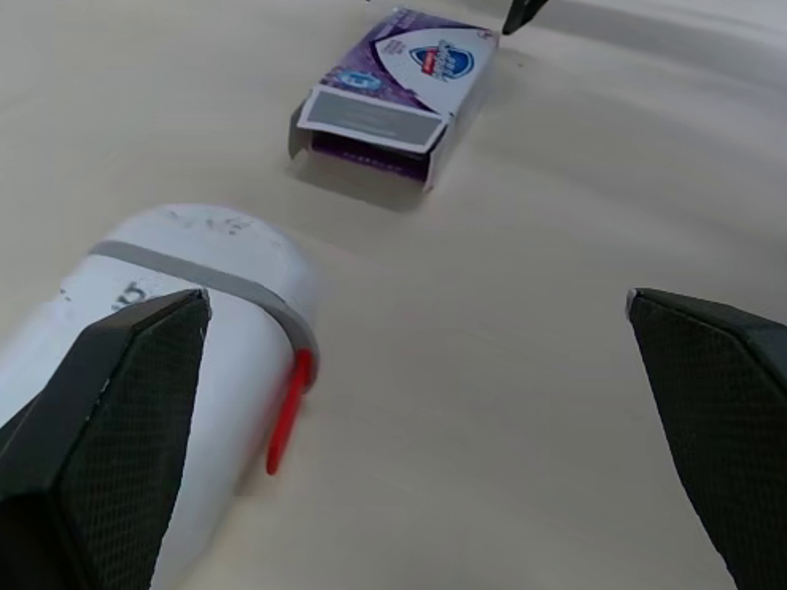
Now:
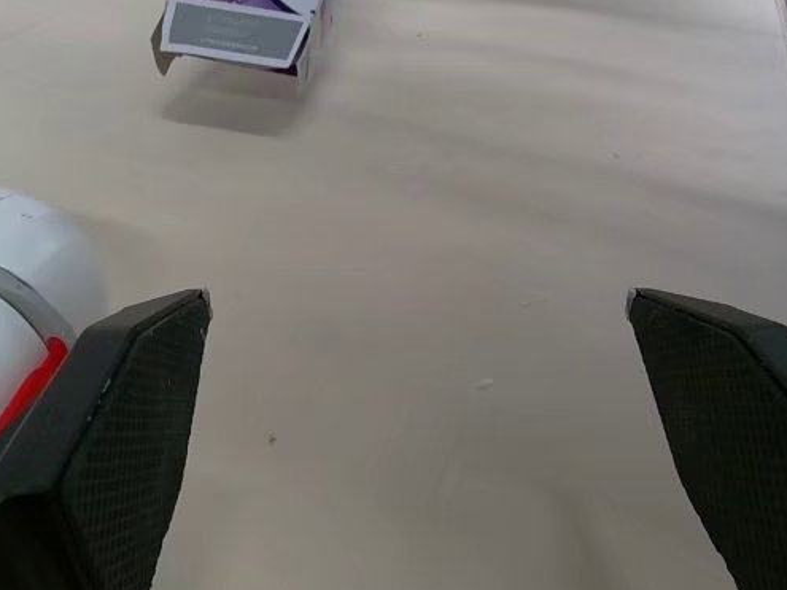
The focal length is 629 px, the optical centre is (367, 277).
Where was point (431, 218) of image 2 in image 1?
[563, 254]
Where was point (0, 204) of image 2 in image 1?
[248, 230]
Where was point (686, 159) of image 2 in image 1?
[779, 214]
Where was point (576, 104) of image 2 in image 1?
[676, 150]
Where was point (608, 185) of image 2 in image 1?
[713, 233]
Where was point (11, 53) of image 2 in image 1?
[148, 54]
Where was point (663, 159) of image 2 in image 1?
[759, 212]
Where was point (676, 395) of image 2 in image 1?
on the gripper
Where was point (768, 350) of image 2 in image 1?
on the gripper
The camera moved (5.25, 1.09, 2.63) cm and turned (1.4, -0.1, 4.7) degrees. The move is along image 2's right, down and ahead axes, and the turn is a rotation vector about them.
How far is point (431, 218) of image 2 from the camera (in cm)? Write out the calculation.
In image 1: (563, 254)
Lens distortion: small
With the camera's turn undone = (563, 254) rotated by (-1.4, 0.1, -4.7) degrees = (562, 253)
Parallax in x = 562 − 431 = 131 px
Pixels from centre = 562 − 367 = 195 px
Depth = (focal length × move right − pixels from centre × move ahead) / parallax = (629 × 5.25 − 195 × 2.63) / 131 = (3302.25 − 512.85) / 131 = 2789.4 / 131 = 21.3 cm
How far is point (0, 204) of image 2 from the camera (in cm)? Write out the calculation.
In image 1: (248, 230)
Lens distortion: small
With the camera's turn undone = (248, 230) rotated by (-1.4, 0.1, -4.7) degrees = (246, 255)
Parallax in x = 246 − 0 = 246 px
Pixels from centre = 246 − 367 = -121 px
Depth = (focal length × move right − pixels from centre × move ahead) / parallax = (629 × 5.25 − (-121) × 2.63) / 246 = (3302.25 − (-318.23)) / 246 = 3620.48 / 246 = 14.7 cm
